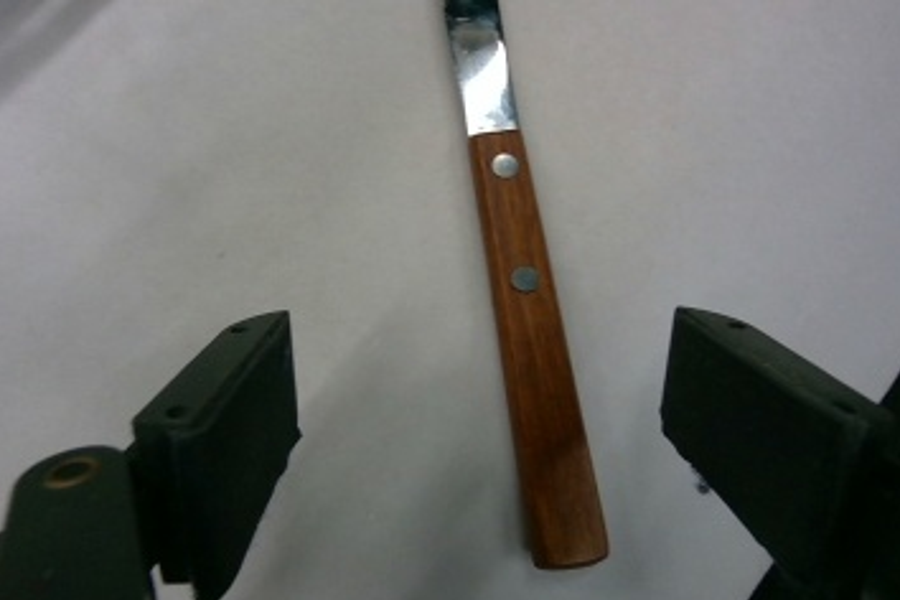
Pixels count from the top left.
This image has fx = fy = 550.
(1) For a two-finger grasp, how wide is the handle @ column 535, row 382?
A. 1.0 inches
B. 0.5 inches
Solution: B. 0.5 inches
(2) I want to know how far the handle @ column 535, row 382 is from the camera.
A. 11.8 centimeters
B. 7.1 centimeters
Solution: A. 11.8 centimeters
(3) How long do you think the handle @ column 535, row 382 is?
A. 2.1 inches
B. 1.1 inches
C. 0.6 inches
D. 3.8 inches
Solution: D. 3.8 inches
